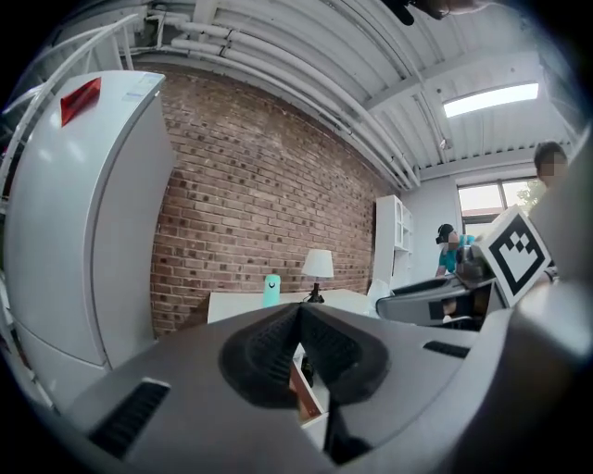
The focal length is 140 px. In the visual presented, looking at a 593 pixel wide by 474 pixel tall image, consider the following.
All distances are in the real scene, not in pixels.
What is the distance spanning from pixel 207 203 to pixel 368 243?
1747 mm

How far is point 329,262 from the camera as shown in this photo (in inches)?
33.24

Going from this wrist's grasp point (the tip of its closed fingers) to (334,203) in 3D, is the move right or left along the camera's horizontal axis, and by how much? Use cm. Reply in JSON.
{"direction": "right", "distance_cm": 37.0}

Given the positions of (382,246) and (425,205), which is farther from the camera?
(425,205)

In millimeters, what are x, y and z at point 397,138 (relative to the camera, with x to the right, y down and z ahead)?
(1584, -1545, 1637)

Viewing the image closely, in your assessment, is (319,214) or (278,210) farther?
(319,214)

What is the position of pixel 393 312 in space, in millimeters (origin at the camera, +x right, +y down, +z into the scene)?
(103, 81, 121)

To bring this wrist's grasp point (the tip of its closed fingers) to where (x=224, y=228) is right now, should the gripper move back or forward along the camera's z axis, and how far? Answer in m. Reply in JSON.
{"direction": "forward", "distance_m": 0.694}

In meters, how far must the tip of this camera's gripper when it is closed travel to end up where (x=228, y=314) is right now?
0.605

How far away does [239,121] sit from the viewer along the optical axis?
83.0 centimetres

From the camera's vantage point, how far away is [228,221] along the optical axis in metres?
0.816

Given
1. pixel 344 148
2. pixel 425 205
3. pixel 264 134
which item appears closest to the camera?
pixel 264 134

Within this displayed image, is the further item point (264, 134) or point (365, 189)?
point (365, 189)

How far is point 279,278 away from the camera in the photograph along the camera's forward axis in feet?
1.721

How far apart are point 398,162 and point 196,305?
2.959m

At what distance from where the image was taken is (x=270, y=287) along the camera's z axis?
50.3 cm

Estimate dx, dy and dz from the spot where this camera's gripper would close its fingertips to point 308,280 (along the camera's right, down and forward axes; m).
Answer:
(0.086, 0.320, 1.027)

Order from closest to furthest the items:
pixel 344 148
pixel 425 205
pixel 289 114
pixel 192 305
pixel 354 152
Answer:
pixel 192 305 < pixel 289 114 < pixel 344 148 < pixel 354 152 < pixel 425 205

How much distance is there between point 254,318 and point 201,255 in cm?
83.6

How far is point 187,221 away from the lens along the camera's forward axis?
0.684 m

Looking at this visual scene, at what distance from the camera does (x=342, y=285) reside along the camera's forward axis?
1.373 metres

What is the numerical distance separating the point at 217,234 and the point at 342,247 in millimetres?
1127

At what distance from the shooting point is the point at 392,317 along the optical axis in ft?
0.399

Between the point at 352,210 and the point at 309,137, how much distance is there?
901mm

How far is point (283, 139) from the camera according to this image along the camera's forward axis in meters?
1.040

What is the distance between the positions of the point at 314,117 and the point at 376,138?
0.881m

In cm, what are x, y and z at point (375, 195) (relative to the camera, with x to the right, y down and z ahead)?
(115.3, -59.9, 184.6)
